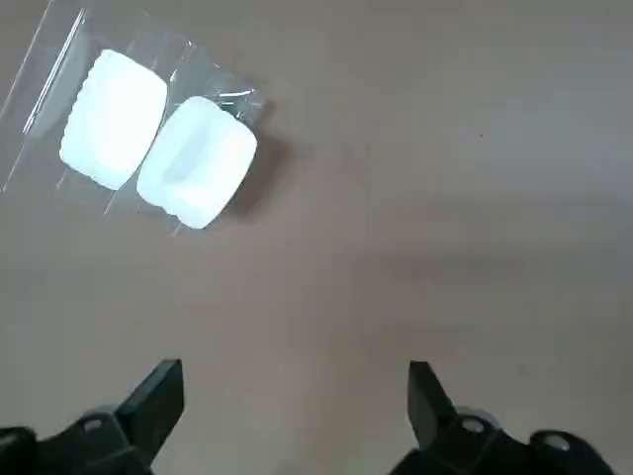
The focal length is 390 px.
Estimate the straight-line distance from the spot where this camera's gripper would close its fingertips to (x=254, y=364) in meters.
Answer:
0.53

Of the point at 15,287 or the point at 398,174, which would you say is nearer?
the point at 398,174

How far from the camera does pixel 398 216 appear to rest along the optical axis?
23.53 inches

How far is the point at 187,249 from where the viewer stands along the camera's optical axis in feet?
2.04

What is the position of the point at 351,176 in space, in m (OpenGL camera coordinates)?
(0.051, 0.102, -0.589)

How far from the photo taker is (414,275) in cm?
61.5

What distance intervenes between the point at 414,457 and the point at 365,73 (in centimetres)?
56.4

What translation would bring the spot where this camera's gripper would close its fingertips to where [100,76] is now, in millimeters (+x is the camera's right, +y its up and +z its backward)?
(-245, 244, -286)

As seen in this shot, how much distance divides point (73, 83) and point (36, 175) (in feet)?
0.52

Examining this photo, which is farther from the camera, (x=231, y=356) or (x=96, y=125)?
(x=231, y=356)

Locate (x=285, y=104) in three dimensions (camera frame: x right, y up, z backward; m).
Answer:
(-0.049, 0.207, -0.572)

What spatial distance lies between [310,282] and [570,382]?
0.47m

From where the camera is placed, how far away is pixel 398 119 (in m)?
0.57

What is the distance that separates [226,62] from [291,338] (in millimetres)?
443

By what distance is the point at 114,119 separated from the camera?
45.0 centimetres

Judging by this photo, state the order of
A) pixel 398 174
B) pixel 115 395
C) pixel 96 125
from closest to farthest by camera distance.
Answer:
pixel 96 125, pixel 398 174, pixel 115 395

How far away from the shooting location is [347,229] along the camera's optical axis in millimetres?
604

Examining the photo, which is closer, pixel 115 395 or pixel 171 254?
pixel 171 254

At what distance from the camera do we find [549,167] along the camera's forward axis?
1.888 ft

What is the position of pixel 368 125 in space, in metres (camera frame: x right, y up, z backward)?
(0.075, 0.176, -0.573)

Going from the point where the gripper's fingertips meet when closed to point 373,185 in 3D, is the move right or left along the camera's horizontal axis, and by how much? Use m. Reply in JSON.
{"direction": "right", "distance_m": 0.093}

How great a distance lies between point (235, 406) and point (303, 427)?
0.12 m

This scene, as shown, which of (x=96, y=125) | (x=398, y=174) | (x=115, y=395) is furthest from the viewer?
(x=115, y=395)

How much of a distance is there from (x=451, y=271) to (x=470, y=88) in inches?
10.91

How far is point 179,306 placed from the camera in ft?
2.10

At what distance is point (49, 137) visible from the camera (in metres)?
0.59

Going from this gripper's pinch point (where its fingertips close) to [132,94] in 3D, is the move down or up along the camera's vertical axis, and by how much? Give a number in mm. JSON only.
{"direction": "up", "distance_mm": 225}
